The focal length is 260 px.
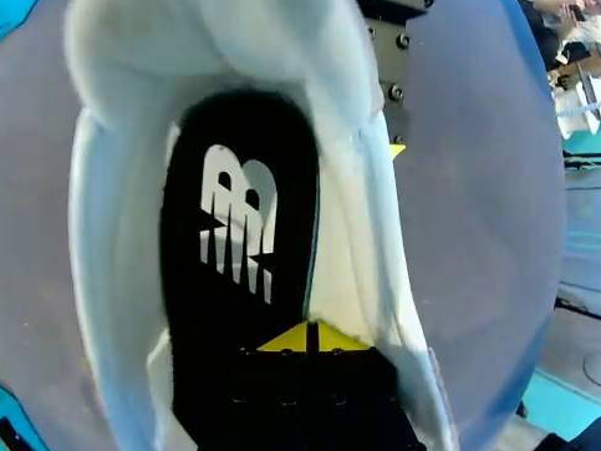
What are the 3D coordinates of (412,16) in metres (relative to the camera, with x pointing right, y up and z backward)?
(0.037, 0.071, -0.062)

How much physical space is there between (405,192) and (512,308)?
6.69 inches

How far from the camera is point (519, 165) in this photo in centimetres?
17.3

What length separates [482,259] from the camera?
0.552 ft

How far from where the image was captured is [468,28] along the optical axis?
15.9 centimetres

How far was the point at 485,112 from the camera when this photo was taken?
16.3cm

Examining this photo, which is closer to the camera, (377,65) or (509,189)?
(377,65)

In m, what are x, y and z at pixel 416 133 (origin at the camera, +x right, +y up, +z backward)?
(0.075, 0.060, -0.153)

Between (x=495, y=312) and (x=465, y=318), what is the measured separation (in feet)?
0.137

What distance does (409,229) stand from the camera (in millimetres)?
155

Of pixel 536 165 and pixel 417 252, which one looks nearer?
pixel 417 252

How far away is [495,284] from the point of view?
0.173 meters

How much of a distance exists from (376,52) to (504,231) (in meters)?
0.188

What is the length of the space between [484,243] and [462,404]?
167mm

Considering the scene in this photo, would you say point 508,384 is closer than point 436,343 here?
No

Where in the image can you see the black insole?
[244, 229]

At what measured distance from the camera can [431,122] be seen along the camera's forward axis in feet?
0.507

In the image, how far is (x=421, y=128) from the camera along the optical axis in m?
0.153
